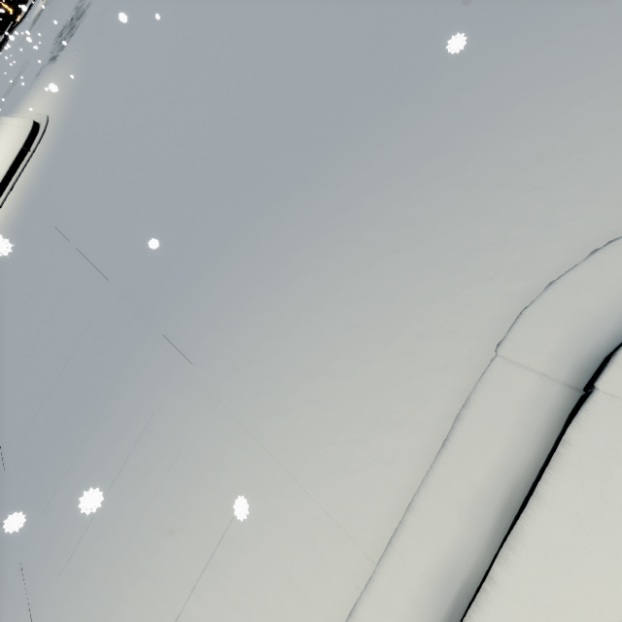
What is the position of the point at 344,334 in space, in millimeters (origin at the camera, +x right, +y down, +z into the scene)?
(248, 176, 2301)

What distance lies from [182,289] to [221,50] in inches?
170

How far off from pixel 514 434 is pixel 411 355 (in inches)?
26.6

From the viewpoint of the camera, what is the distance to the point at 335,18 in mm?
3682

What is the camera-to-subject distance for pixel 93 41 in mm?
11227

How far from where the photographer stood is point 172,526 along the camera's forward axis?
101 inches

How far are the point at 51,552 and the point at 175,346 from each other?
249 cm

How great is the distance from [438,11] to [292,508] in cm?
432

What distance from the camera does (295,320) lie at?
8.43 ft

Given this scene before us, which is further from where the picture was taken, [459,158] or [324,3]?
[324,3]

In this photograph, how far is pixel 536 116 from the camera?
2.07m

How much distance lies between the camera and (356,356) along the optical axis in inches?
86.7

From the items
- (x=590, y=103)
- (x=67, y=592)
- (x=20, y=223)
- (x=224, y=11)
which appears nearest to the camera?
(x=590, y=103)

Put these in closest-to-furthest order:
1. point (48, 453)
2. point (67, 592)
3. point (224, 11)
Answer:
point (67, 592)
point (48, 453)
point (224, 11)

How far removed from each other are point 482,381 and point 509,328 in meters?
0.35

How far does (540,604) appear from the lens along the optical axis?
1178 mm

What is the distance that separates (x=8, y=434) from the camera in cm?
469

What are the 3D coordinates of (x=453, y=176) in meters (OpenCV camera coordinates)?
(1.03, -0.98, 2.26)

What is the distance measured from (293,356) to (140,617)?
237cm

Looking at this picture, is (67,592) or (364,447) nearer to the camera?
(364,447)

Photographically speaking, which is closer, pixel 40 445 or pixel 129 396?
pixel 129 396

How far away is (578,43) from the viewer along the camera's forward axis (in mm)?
2088

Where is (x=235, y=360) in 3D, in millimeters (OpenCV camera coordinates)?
(-672, 438, 2773)
